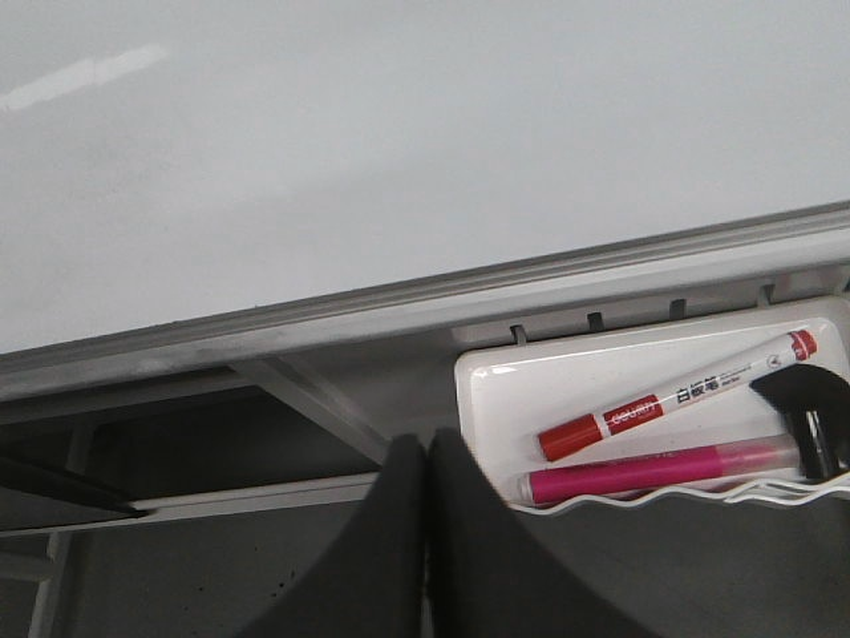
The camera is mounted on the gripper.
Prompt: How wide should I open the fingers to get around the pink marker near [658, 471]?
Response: about 1.6 centimeters

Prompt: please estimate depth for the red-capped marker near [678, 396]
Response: about 33.3 centimeters

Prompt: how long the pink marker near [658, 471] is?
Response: about 12.9 centimeters

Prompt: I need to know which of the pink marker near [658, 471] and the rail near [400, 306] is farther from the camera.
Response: the pink marker

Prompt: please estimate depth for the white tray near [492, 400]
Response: about 35.8 centimeters

